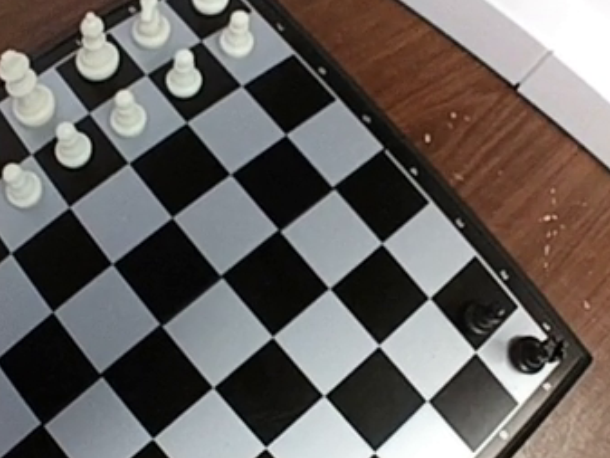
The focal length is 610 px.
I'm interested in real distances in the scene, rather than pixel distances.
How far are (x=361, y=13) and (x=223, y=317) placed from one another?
0.600ft

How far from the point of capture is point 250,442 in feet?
0.749

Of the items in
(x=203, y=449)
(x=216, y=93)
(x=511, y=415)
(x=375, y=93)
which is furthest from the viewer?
(x=375, y=93)

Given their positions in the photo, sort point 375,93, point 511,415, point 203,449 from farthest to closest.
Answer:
point 375,93 → point 511,415 → point 203,449

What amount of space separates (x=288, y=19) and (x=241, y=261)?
5.00 inches

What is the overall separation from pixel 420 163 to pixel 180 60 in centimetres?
11.8

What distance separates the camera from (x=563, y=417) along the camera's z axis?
0.270 m

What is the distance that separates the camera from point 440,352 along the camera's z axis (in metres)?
0.253

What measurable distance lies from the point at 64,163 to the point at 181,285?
0.074 metres

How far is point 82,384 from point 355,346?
0.112m

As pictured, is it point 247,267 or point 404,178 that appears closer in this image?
point 247,267

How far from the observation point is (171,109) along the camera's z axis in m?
0.265

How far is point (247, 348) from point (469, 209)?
121mm

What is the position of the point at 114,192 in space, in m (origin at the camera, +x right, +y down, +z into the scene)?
(-0.080, -0.016, 0.250)

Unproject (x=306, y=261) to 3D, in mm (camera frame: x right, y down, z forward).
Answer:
(1, 14, 255)

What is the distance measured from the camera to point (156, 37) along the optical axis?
0.269 m

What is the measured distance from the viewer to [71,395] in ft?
0.729

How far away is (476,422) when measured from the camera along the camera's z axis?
0.806 ft

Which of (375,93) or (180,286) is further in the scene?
(375,93)

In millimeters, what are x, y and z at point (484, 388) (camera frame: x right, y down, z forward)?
(78, 69, 251)

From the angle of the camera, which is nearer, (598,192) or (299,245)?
(299,245)

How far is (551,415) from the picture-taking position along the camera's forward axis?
269 mm

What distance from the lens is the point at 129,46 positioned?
0.891ft
